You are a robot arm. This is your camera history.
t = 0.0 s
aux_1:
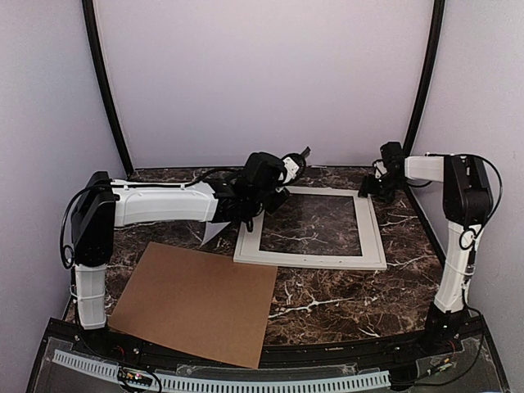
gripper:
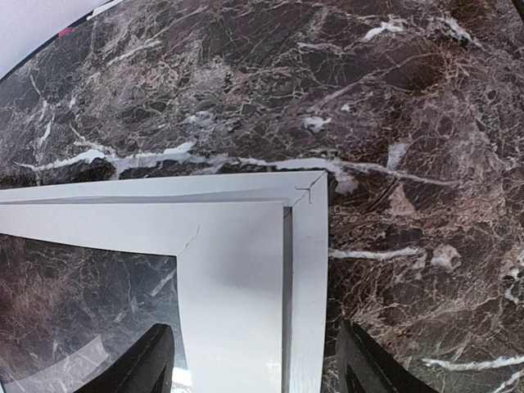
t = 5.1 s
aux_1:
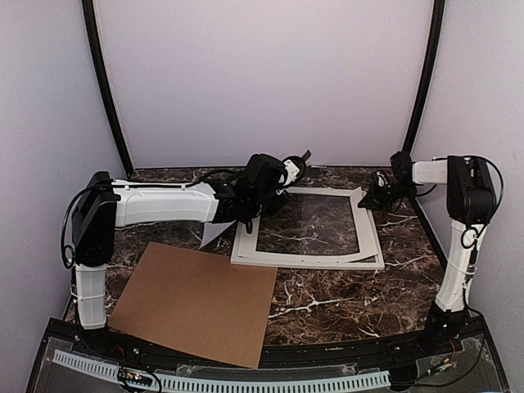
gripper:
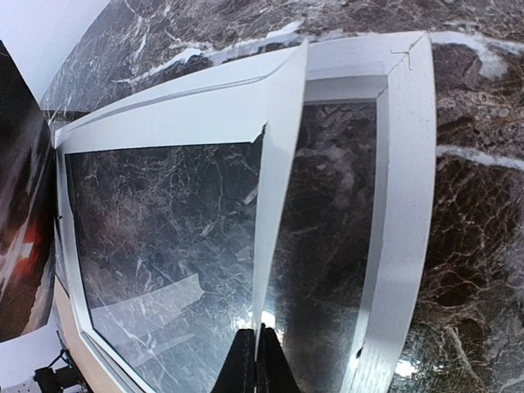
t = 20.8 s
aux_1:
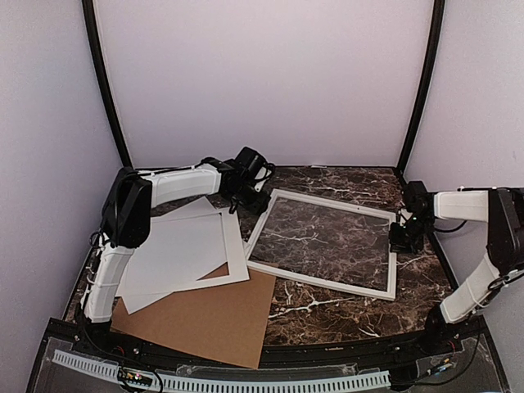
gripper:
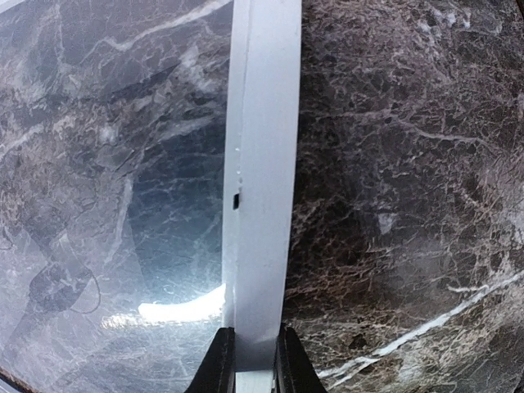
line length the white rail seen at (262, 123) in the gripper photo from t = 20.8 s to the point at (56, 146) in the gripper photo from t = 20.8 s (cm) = 9.4
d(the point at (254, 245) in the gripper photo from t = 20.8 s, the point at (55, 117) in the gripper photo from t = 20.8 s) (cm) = 10.3
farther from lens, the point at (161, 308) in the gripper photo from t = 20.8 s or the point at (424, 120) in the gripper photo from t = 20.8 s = point at (161, 308) in the gripper photo from t = 20.8 s
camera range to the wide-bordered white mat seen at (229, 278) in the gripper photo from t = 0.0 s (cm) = 12.0
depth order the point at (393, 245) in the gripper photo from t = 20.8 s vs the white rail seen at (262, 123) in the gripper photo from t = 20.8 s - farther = point at (393, 245) in the gripper photo from t = 20.8 s
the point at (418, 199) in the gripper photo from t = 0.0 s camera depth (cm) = 11.8
